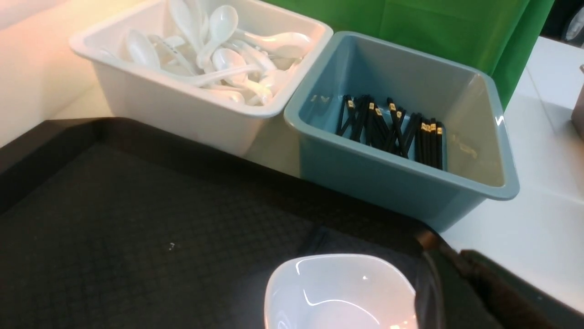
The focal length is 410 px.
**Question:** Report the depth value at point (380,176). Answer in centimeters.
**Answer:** 40.2

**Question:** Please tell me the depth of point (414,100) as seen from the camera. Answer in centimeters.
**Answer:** 60.7

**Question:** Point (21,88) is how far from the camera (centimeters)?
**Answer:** 40.4

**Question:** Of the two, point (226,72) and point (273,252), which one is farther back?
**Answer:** point (226,72)

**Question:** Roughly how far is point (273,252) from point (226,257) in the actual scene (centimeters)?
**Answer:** 4.3

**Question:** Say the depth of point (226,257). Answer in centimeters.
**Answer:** 36.6

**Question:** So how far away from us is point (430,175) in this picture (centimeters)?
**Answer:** 36.7

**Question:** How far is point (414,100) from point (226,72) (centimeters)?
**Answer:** 28.1

